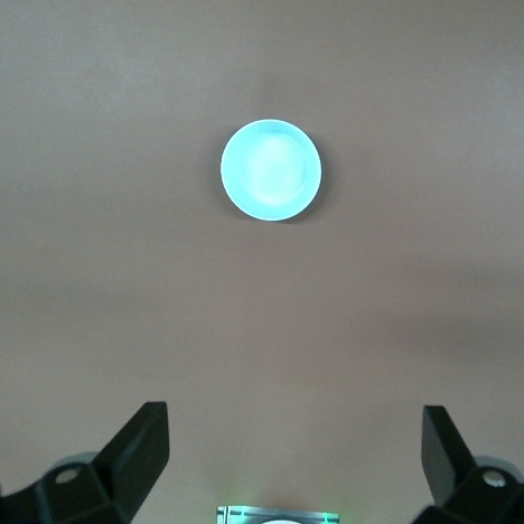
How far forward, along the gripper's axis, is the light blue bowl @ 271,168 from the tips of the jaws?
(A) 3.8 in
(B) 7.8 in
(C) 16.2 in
(C) 16.2 in
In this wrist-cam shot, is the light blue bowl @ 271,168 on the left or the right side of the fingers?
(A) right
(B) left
(B) left
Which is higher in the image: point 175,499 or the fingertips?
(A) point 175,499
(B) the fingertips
(B) the fingertips
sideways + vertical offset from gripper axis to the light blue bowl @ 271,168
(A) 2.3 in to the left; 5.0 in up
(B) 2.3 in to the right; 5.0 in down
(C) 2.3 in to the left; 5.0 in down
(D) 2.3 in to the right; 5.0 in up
(A) 2.3 in to the left; 5.0 in up
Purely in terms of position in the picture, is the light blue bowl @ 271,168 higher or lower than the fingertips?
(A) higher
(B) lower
(A) higher
